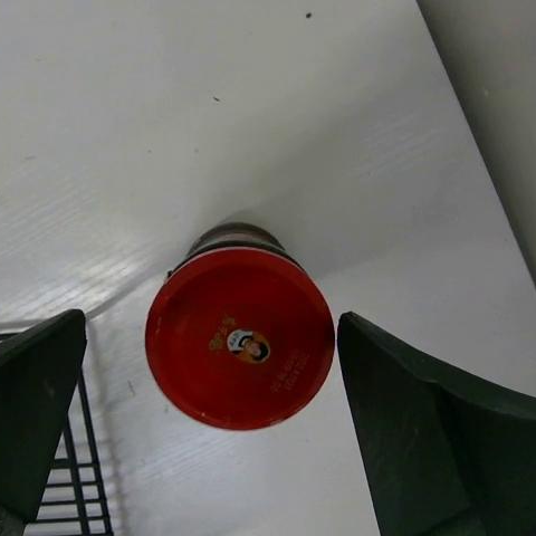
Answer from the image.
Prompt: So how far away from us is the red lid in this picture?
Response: 15.3 centimeters.

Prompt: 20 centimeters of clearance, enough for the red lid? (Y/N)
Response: Y.

